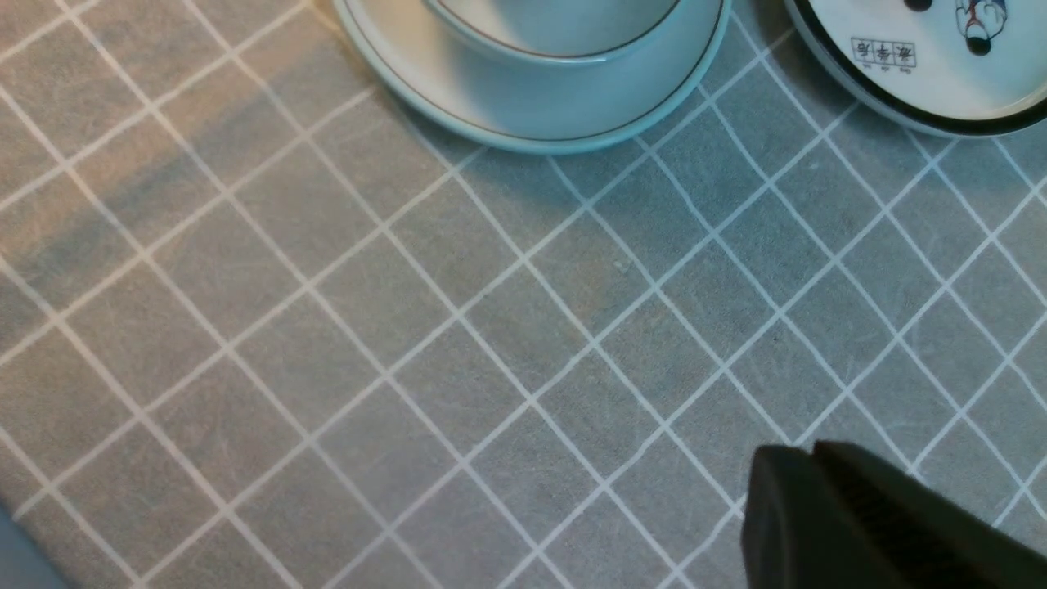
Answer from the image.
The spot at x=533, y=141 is 2cm above the work surface.
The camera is 31cm above the work surface.
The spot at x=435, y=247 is 0cm above the work surface.
